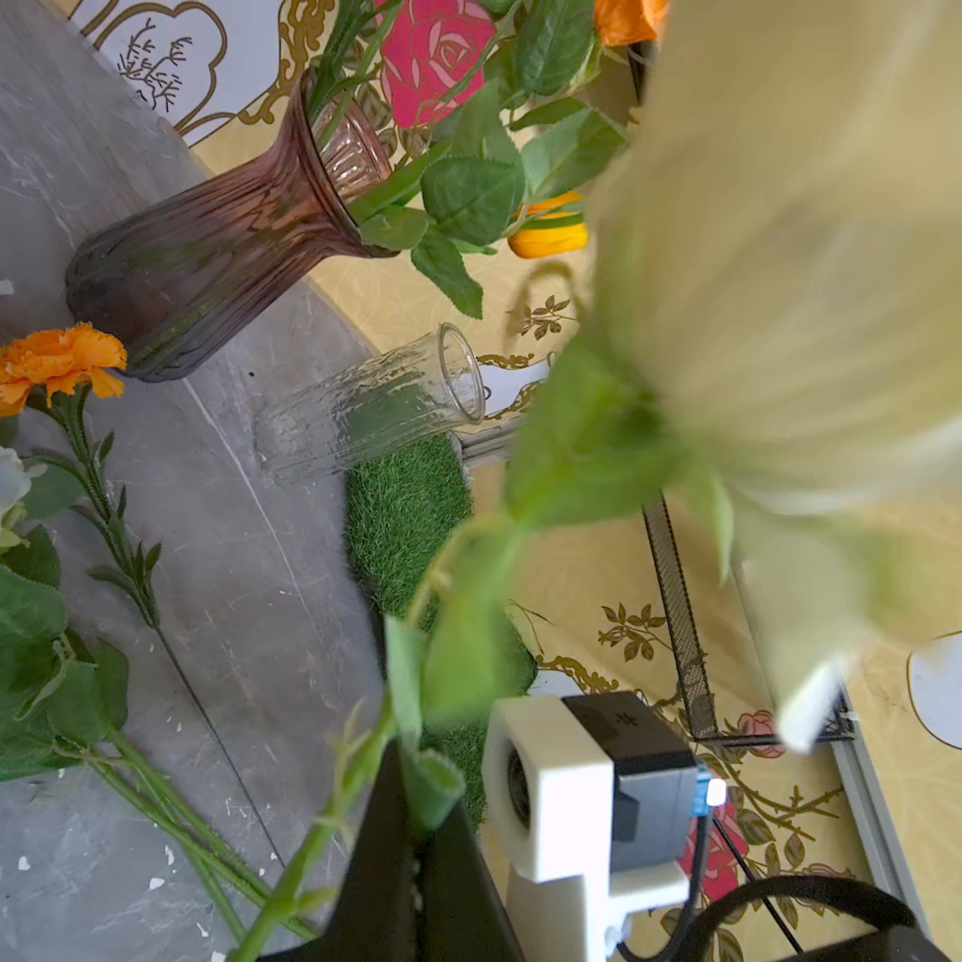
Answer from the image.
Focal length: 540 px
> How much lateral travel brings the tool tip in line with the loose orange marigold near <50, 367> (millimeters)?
192 mm to the left to line up with the loose orange marigold near <50, 367>.
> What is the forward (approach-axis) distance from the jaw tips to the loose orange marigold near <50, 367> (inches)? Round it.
9 in.
